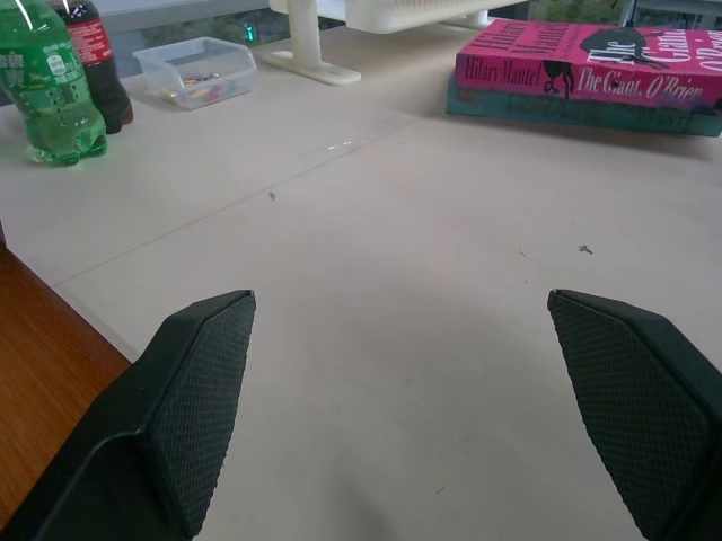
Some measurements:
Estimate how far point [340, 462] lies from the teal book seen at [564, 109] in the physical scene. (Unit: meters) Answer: 0.369 meters
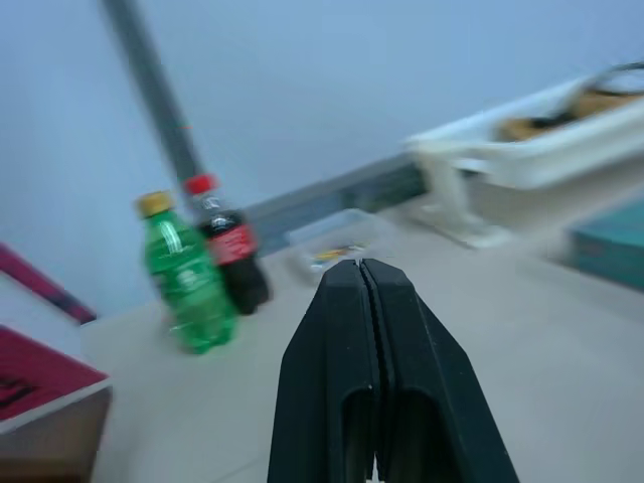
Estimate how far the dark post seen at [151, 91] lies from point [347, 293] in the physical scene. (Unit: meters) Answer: 0.720 meters
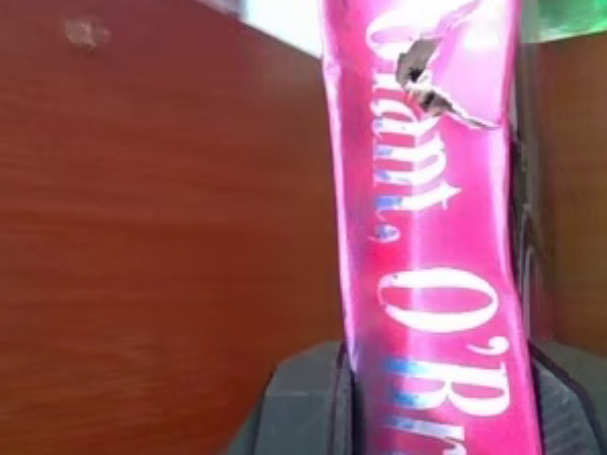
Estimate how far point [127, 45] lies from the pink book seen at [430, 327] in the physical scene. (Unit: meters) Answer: 0.153 meters
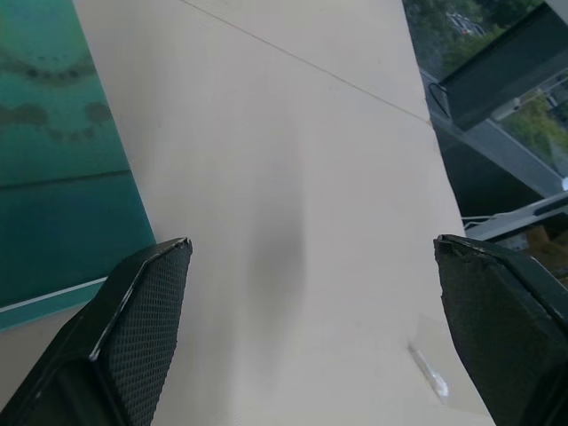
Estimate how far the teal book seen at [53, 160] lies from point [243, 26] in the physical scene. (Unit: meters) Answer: 0.165 meters
